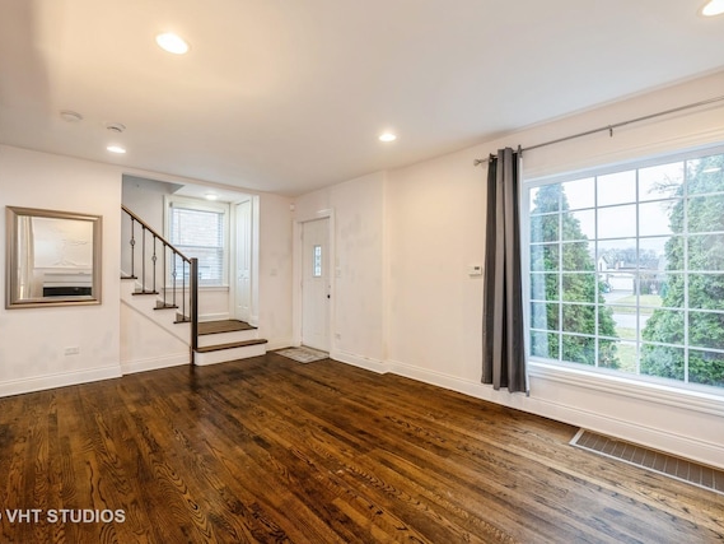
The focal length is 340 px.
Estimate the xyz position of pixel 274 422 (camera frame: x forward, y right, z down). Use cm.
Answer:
(292, -76, 129)

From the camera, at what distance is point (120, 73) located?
223 cm

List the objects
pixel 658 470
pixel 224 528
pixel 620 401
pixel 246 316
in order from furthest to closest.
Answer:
pixel 246 316, pixel 620 401, pixel 658 470, pixel 224 528

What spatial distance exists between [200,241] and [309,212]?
85.7 inches

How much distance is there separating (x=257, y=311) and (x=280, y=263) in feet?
2.92

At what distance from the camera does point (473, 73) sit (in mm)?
2324

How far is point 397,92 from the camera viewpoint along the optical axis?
2539mm

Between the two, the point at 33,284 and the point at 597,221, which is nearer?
the point at 597,221

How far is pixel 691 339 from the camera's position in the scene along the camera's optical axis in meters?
2.58

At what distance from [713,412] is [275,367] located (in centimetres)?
418

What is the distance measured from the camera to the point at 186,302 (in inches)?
224

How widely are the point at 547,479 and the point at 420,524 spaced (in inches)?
37.8

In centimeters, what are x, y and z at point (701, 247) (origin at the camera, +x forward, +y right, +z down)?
(254, 243, -17)

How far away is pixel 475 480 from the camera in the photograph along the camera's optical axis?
215 cm

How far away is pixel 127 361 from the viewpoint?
4.25 metres

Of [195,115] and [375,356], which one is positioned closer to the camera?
[195,115]

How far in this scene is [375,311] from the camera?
4528 mm

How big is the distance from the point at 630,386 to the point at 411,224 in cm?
256

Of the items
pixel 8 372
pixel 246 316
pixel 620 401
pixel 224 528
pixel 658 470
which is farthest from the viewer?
pixel 246 316

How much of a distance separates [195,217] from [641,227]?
6.18m

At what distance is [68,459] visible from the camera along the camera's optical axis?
2.29 m

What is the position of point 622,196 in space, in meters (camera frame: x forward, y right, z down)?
(2.89, 2.13, -0.62)
